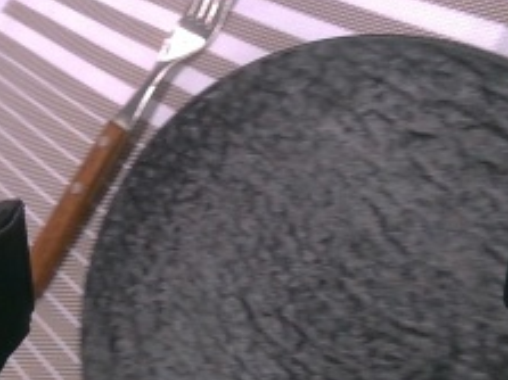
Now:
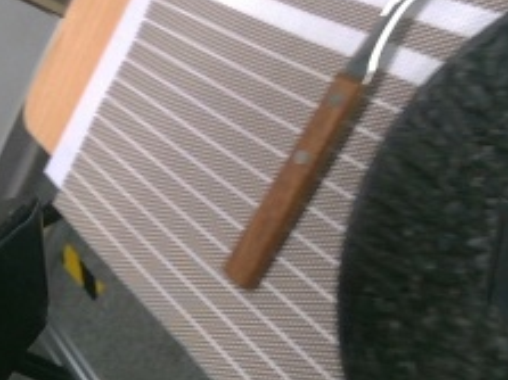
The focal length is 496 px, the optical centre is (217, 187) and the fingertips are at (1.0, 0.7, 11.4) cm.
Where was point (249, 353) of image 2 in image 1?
[28, 355]
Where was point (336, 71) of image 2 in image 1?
[110, 118]
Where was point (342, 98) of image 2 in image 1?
[110, 140]
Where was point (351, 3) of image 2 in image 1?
[131, 65]
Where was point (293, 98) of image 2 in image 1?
[83, 139]
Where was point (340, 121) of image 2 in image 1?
[109, 159]
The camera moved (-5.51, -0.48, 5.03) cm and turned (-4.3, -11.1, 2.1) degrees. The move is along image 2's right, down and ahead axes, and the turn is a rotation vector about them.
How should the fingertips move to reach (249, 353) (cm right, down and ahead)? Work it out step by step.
Same point in image 1: (28, 355)
Lens distortion: small
With the camera's turn undone = (28, 355) rotated by (4.3, 11.1, -2.1) degrees = (140, 312)
Parallax in x = 140 − 249 = -109 px
Pixels from centre = 140 − 217 = -77 px
Depth = (focal length × move right − pixels from centre × move ahead) ÷ parallax = (496 × (-5.51) − (-77) × 5.03) ÷ (-109) = (-2732.96 − (-387.31)) ÷ (-109) = -2345.65 ÷ (-109) = 21.5 cm
Right of the camera = (x − centre x) × depth ÷ focal length = (249 − 217) × 21.5 ÷ 496 = 1.4 cm
Down from the camera = (y − centre y) × depth ÷ focal length = (353 − 187) × 21.5 ÷ 496 = 7.2 cm
From the fingertips = (right, down, depth) − fingertips = (1.4, 7.2, 21.5) − (1.0, 0.7, 11.4) = (0.4, 6.5, 10.1) cm
Between the fingers? no
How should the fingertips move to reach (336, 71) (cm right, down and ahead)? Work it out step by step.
Same point in image 1: (110, 118)
Lens distortion: small
With the camera's turn undone = (110, 118) rotated by (4.3, 11.1, -2.1) degrees = (204, 84)
Parallax in x = 204 − 336 = -132 px
Pixels from centre = 204 − 217 = -13 px
Depth = (focal length × move right − pixels from centre × move ahead) ÷ parallax = (496 × (-5.51) − (-13) × 5.03) ÷ (-132) = (-2732.96 − (-65.39)) ÷ (-132) = -2667.57 ÷ (-132) = 20.2 cm
Right of the camera = (x − centre x) × depth ÷ focal length = (336 − 217) × 20.2 ÷ 496 = 4.8 cm
Down from the camera = (y − centre y) × depth ÷ focal length = (71 − 187) × 20.2 ÷ 496 = -4.7 cm
From the fingertips = (right, down, depth) − fingertips = (4.8, -4.7, 20.2) − (1.0, 0.7, 11.4) = (3.8, -5.4, 8.8) cm
Between the fingers? no
